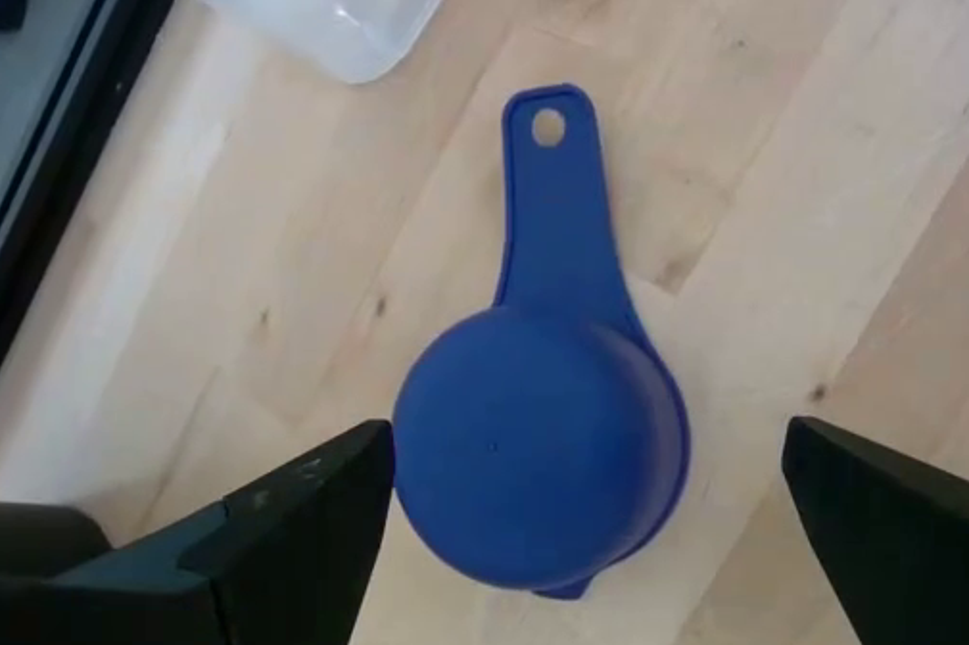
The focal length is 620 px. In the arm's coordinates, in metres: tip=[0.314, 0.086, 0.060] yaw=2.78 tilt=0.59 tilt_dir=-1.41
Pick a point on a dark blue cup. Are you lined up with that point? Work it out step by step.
Dark blue cup: at (540, 448)
Where the gripper would land: (629, 453)
Offset right in the image ≈ -0.020 m
Offset up in the image ≈ 0.001 m
Image right, in the arm's axes = (cos(yaw), sin(yaw)) = (cos(2.78), sin(2.78)) = (-0.935, 0.354)
Image up, in the arm's axes = (-sin(yaw), cos(yaw)) = (-0.354, -0.935)
Move = offset right × image right + offset up × image up = -0.020 × (-0.935, 0.354) + 0.001 × (-0.354, -0.935) = (0.018, -0.008) m
Target = tip + move = (0.314, 0.086) + (0.018, -0.008) = (0.332, 0.078) m
Distance to move = √(0.018² + (-0.008)²) = 0.01970 m
Lined up (within 0.02 m)? 0.01970 < 0.02, so yes
